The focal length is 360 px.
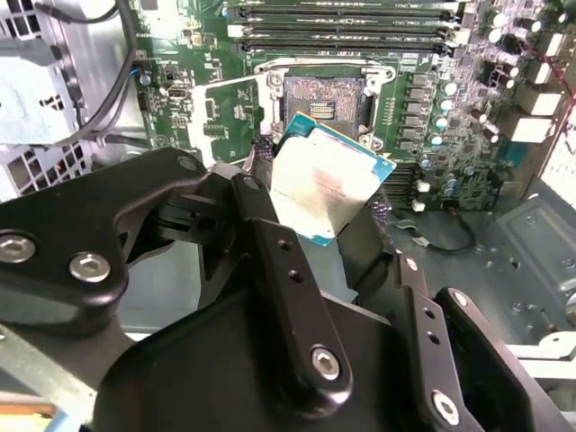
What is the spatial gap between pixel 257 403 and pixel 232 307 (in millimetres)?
20

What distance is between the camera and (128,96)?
290mm

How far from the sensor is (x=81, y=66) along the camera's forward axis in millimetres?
277

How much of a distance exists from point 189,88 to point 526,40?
0.239 metres

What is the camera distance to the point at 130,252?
9.5 cm

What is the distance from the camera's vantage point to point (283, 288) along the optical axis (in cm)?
7.3

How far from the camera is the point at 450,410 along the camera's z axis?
0.066 meters

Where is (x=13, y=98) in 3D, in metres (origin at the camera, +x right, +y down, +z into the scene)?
(-0.151, -0.064, 0.195)

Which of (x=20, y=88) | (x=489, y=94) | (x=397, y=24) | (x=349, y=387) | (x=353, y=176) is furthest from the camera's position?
(x=489, y=94)

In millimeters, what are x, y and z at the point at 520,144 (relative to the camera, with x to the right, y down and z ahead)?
(183, -54, 276)

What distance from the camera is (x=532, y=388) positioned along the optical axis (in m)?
0.084

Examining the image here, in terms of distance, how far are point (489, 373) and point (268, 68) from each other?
0.759ft

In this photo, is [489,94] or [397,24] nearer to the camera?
[397,24]

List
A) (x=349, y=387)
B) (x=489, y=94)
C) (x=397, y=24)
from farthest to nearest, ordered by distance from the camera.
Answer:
1. (x=489, y=94)
2. (x=397, y=24)
3. (x=349, y=387)

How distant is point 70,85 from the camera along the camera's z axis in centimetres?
28.6

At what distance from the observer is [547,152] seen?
0.255m

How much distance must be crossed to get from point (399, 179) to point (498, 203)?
0.093m

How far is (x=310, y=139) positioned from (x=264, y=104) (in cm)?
14.9

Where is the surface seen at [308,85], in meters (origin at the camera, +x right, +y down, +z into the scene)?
(0.016, -0.095, 0.261)

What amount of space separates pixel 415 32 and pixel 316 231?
0.566ft

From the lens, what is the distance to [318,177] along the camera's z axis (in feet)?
0.461

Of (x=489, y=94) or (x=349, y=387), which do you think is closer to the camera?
(x=349, y=387)

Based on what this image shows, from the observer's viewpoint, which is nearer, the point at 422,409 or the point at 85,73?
the point at 422,409
